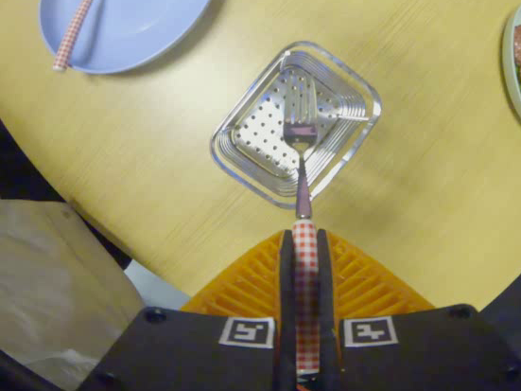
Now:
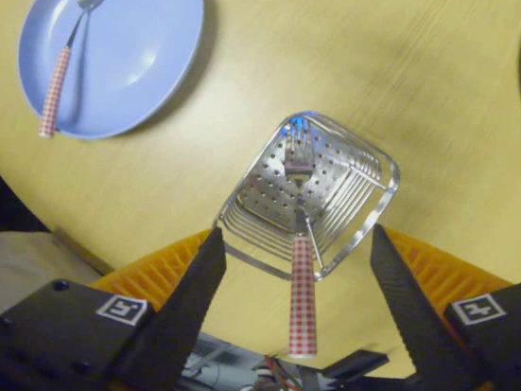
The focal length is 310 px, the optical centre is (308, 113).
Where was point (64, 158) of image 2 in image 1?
[71, 97]
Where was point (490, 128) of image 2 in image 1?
[468, 99]
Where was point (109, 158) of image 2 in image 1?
[114, 97]
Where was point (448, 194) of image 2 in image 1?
[426, 157]
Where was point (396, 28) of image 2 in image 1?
[387, 2]
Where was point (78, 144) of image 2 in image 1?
[87, 83]
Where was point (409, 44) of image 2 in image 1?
[398, 17]
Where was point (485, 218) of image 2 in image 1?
[461, 186]
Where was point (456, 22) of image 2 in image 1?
[442, 2]
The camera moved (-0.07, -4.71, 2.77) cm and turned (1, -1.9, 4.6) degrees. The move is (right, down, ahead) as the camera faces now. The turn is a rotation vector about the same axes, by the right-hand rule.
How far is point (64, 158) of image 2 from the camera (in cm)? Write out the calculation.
In image 1: (71, 97)
Lens distortion: too large to triangulate
Depth by eye ≈ 25.7 cm
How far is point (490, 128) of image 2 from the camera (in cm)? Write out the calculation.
In image 1: (468, 99)
Lens distortion: too large to triangulate
Depth by eye ≈ 29.4 cm
